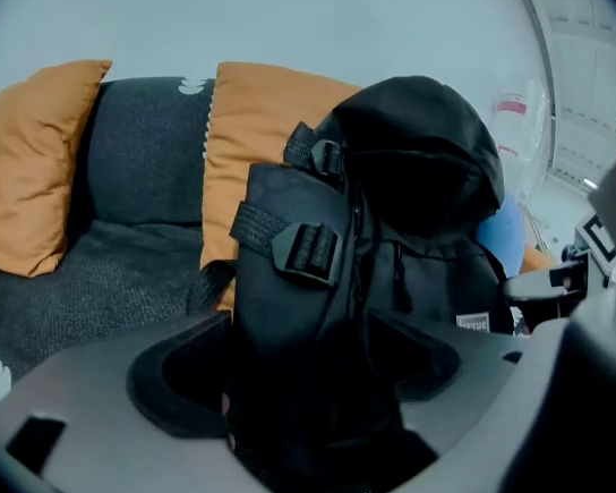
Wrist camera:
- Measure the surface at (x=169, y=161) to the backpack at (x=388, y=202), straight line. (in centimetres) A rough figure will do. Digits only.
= 32
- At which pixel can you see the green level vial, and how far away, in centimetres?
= Not in the image
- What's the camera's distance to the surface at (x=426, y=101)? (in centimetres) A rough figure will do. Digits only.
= 11
